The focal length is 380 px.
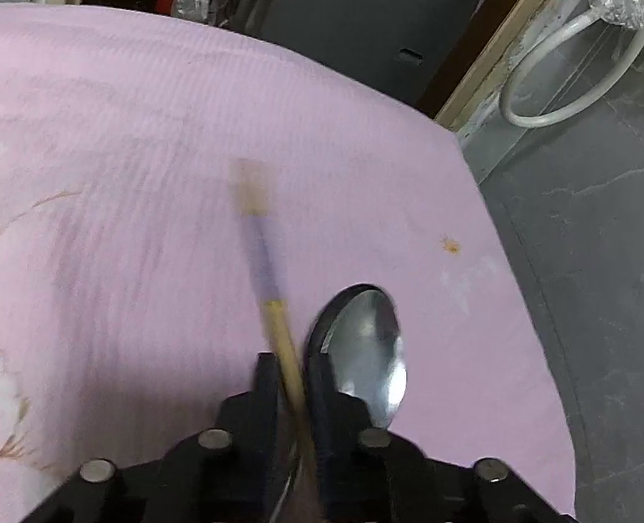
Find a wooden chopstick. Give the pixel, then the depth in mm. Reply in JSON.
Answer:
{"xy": [264, 270], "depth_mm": 149}

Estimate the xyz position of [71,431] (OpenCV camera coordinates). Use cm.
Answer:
(-7.1, 4.9, 8.5)

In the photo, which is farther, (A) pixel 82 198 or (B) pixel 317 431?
(A) pixel 82 198

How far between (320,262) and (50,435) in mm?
123

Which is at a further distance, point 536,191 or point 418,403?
point 536,191

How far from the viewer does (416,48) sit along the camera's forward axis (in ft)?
2.83

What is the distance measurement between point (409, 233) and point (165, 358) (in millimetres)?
141

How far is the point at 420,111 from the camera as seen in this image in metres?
0.73

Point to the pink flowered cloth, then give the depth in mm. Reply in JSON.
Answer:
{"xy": [112, 158], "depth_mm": 143}

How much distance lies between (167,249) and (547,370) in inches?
8.49

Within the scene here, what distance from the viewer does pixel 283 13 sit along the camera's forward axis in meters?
0.73

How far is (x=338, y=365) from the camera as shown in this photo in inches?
4.94

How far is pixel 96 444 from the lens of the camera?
86mm

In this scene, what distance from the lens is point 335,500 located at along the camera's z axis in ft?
0.21

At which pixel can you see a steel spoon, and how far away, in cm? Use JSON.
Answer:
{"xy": [370, 351], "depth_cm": 13.1}

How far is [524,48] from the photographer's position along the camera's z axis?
504 mm

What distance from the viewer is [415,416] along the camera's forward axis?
141 mm

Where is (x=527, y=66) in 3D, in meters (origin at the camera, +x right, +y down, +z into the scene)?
(0.276, -0.255, 0.404)

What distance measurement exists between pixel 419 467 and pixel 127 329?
0.312 ft

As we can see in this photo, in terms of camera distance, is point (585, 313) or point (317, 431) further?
point (585, 313)
